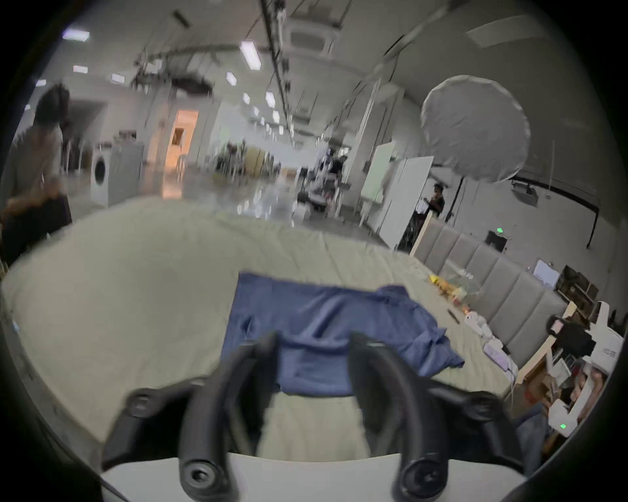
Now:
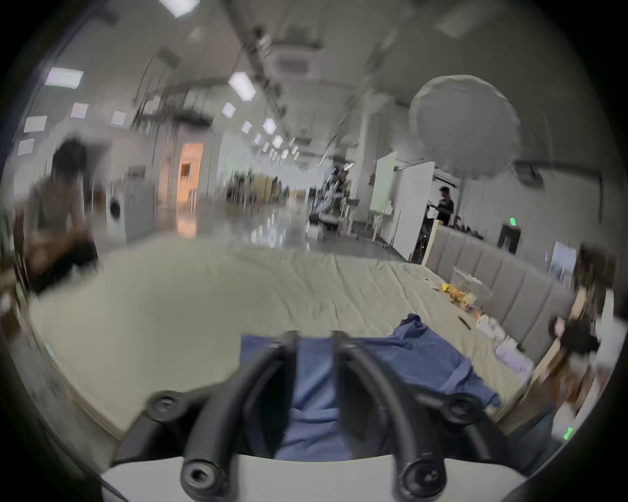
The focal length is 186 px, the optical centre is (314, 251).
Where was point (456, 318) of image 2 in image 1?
[445, 311]
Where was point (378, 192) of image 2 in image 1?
[372, 180]
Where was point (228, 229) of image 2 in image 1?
[214, 199]
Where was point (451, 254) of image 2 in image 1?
[442, 248]
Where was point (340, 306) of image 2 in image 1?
[328, 284]
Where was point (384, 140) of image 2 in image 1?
[385, 130]
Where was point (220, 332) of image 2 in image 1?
[190, 300]
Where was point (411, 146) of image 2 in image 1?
[410, 140]
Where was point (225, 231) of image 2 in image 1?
[211, 200]
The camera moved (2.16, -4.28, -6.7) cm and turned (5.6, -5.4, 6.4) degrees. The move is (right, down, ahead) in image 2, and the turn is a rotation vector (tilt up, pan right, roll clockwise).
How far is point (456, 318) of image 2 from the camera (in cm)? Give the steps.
Same point in image 1: (445, 311)
Lens distortion: too large to triangulate
Depth by eye ≈ 65.4 cm
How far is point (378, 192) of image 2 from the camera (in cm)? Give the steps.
Same point in image 1: (372, 180)
Lens distortion: too large to triangulate
Depth by eye ≈ 433.9 cm
